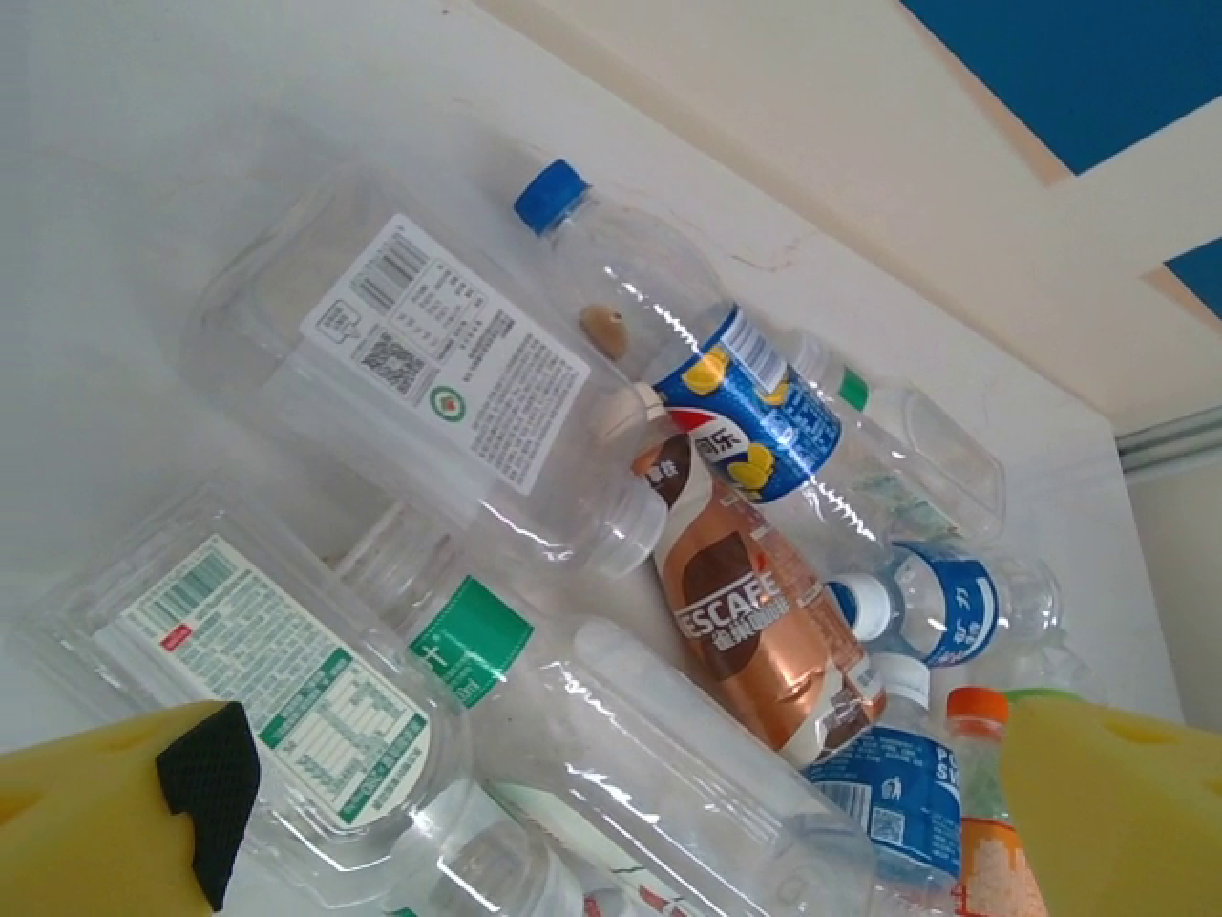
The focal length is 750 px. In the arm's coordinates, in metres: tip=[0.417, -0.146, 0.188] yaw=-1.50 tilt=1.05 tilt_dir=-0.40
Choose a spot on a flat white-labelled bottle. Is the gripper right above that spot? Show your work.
Flat white-labelled bottle: at (449, 383)
Spot straight below the gripper: (333, 770)
Offset right in the picture ≈ 0.021 m
Offset up in the picture ≈ 0.114 m
Picture right, in the arm's axes = (cos(yaw), sin(yaw)) = (cos(-1.50), sin(-1.50)) = (0.071, -0.997)
Picture up, in the arm's axes = (-sin(yaw), cos(yaw)) = (0.997, 0.071)
Move = offset right * picture right + offset up * picture up = 0.021 * (0.071, -0.997) + 0.114 * (0.997, 0.071) = (0.115, -0.013) m
Goal = tip + move = (0.417, -0.146) + (0.115, -0.013) = (0.532, -0.159) m
Length of the move = sqrt(0.115^2 + (-0.013)^2) = 0.116 m
Lined up (within 0.02 m)? 0.116 >= 0.02, so no
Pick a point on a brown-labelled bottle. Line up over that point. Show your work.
Brown-labelled bottle: at (736, 633)
Spot straight below the gripper: (333, 770)
Offset right in the picture ≈ 0.149 m
Offset up in the picture ≈ 0.052 m
Picture right, in the arm's axes = (cos(yaw), sin(yaw)) = (cos(-1.50), sin(-1.50)) = (0.071, -0.997)
Picture up, in the arm's axes = (-sin(yaw), cos(yaw)) = (0.997, 0.071)
Move = offset right * picture right + offset up * picture up = 0.149 * (0.071, -0.997) + 0.052 * (0.997, 0.071) = (0.062, -0.145) m
Goal = tip + move = (0.417, -0.146) + (0.062, -0.145) = (0.479, -0.291) m
Length of the move = sqrt(0.062^2 + (-0.145)^2) = 0.158 m
Lined up before the move (within 0.02 m)? 0.158 >= 0.02, so no
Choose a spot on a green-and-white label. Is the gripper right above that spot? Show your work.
Green-and-white label: at (251, 669)
Spot straight below the gripper: (333, 770)
Offset right in the picture ≈ -0.023 m
Offset up in the picture ≈ 0.021 m
Picture right, in the arm's axes = (cos(yaw), sin(yaw)) = (cos(-1.50), sin(-1.50)) = (0.071, -0.997)
Picture up, in the arm's axes = (-sin(yaw), cos(yaw)) = (0.997, 0.071)
Move = offset right * picture right + offset up * picture up = -0.023 * (0.071, -0.997) + 0.021 * (0.997, 0.071) = (0.019, 0.024) m
Goal = tip + move = (0.417, -0.146) + (0.019, 0.024) = (0.436, -0.122) m
Length of the move = sqrt(0.019^2 + 0.024^2) = 0.031 m
Lined up (within 0.02 m)? 0.031 >= 0.02, so no
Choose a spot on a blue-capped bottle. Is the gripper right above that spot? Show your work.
Blue-capped bottle: at (736, 409)
Spot straight below the gripper: (333, 770)
Offset right in the picture ≈ 0.151 m
Offset up in the picture ≈ 0.145 m
Picture right, in the arm's axes = (cos(yaw), sin(yaw)) = (cos(-1.50), sin(-1.50)) = (0.071, -0.997)
Picture up, in the arm's axes = (-sin(yaw), cos(yaw)) = (0.997, 0.071)
Move = offset right * picture right + offset up * picture up = 0.151 * (0.071, -0.997) + 0.145 * (0.997, 0.071) = (0.155, -0.140) m
Goal = tip + move = (0.417, -0.146) + (0.155, -0.140) = (0.572, -0.286) m
Length of the move = sqrt(0.155^2 + (-0.140)^2) = 0.209 m
Lined up (within 0.02 m)? 0.209 >= 0.02, so no
